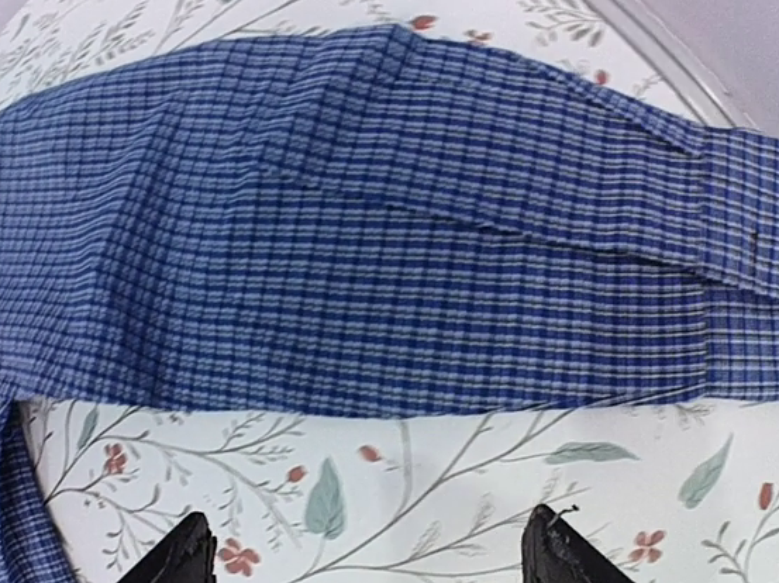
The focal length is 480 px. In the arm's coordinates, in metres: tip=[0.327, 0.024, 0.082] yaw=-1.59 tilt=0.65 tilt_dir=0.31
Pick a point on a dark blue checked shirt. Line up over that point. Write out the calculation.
Dark blue checked shirt: at (382, 221)
Going straight down, the gripper lands at: (417, 468)
Gap right in the image ~ -0.010 m
Gap up in the image ~ 0.092 m
Image right, in the arm's axes = (cos(yaw), sin(yaw)) = (cos(-1.59), sin(-1.59)) = (-0.019, -1.000)
Image up, in the arm's axes = (-sin(yaw), cos(yaw)) = (1.000, -0.019)
Move = gap right * image right + gap up * image up = -0.010 * (-0.019, -1.000) + 0.092 * (1.000, -0.019) = (0.092, 0.008) m
New position = tip + move = (0.327, 0.024) + (0.092, 0.008) = (0.419, 0.032) m
Length of the move = sqrt(0.092**2 + 0.008**2) = 0.092 m
Lined up before the move (within 0.02 m)? 0.092 >= 0.02, so no
